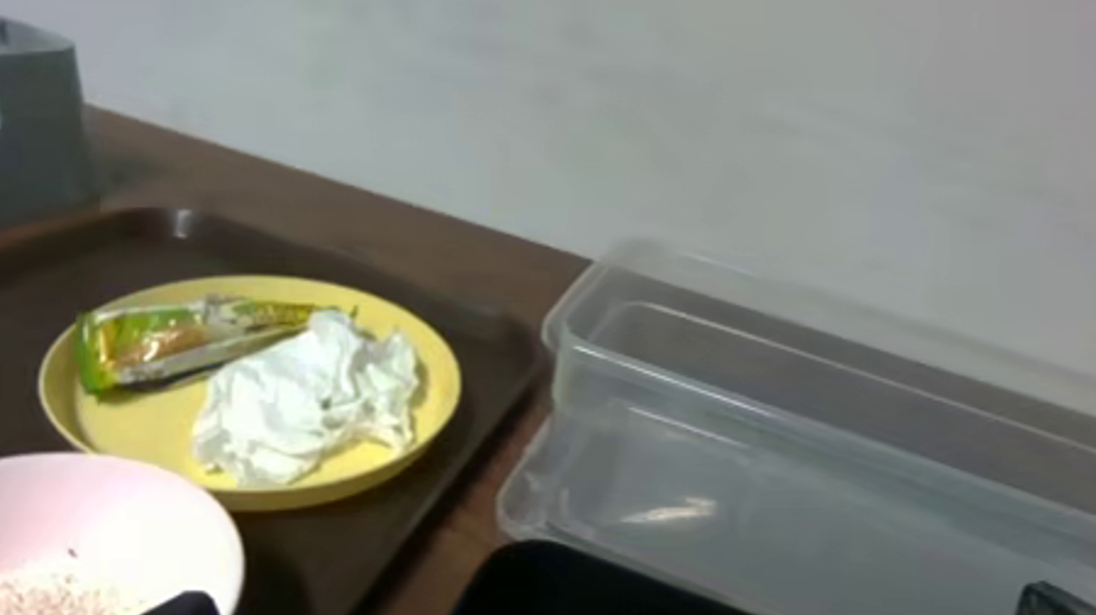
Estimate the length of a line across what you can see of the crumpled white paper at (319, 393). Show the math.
Real span ~ 10.0 cm
Edge pixels: (200, 423), (415, 370)
Span in the image = sqrt((415 - 200)**2 + (423 - 370)**2) = 221 px
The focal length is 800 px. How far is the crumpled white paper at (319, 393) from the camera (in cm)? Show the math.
Distance = focal length * real span / span in the image = 800 * 10.0 / 221 = 36.2 cm
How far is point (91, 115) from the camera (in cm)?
67.1
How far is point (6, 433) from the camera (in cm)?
33.3
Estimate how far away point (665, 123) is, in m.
0.565
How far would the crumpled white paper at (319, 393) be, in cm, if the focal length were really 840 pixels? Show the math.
Distance = focal length * real span / span in the image = 840 * 10.0 / 221 = 38.0 cm
